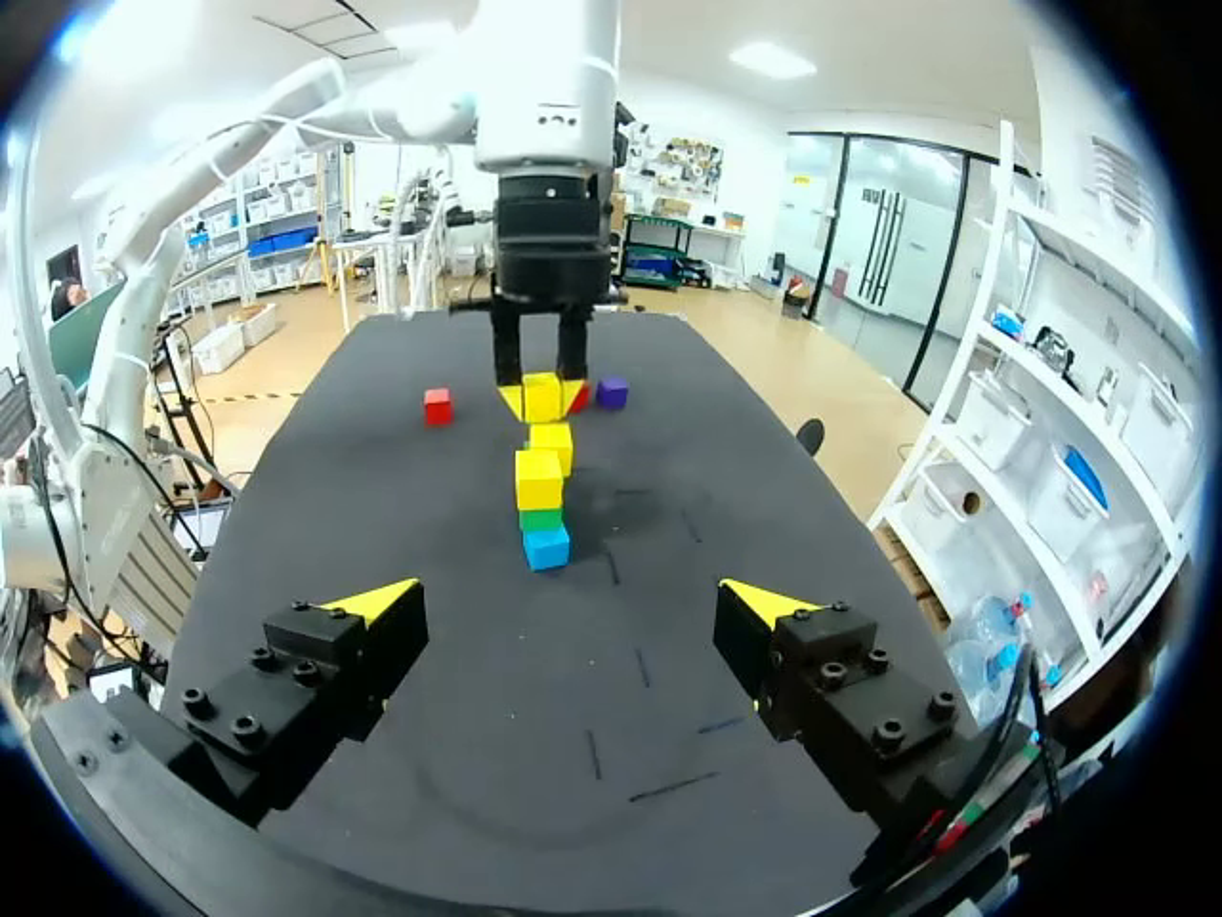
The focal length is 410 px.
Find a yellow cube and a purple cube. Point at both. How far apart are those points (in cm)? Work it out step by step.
Yellow cube: pixel (537, 467), depth ≈ 27.1 cm
Purple cube: pixel (613, 390), depth ≈ 49.5 cm
Gap in the image plane ≈ 10.6 cm
Depth gap = 49.5 - 27.1 = 22.4 cm
Distance = √(gap in the image plane² + depth gap²) = √(10.6² + 22.4²) = 24.8 cm
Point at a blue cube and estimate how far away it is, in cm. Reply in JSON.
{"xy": [545, 545], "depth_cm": 29.2}
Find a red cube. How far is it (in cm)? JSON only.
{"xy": [440, 409], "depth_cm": 44.1}
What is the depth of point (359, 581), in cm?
27.1
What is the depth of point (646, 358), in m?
0.65
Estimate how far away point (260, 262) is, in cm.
302.9
